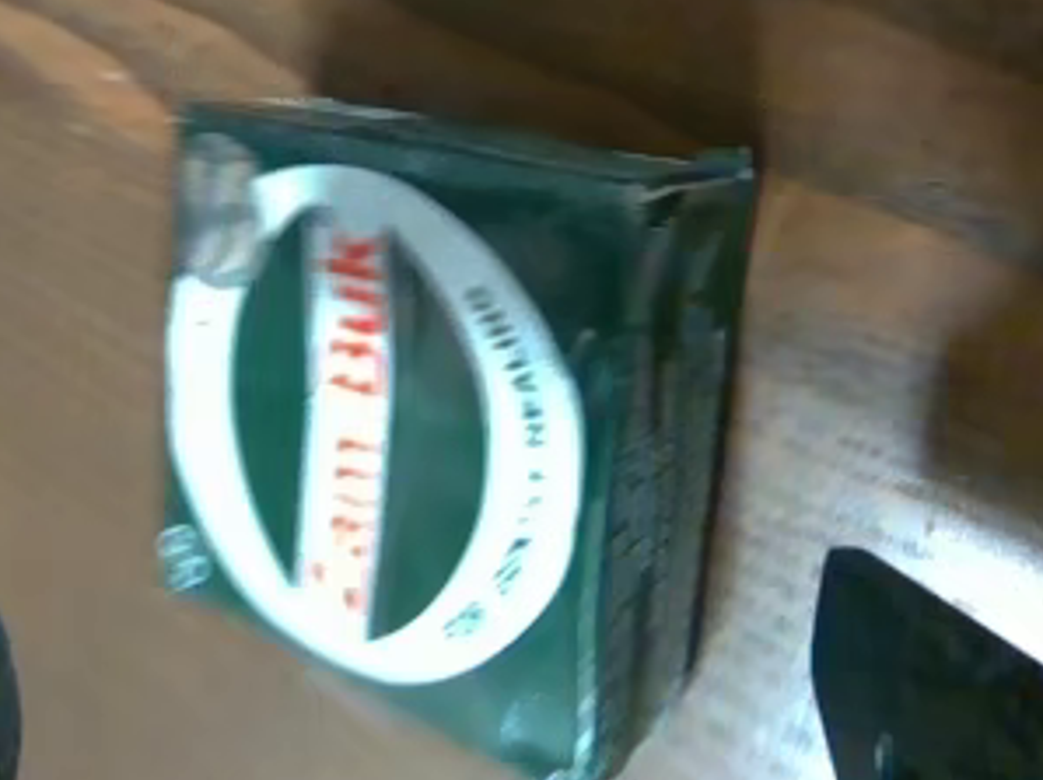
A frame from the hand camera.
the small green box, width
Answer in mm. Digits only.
63

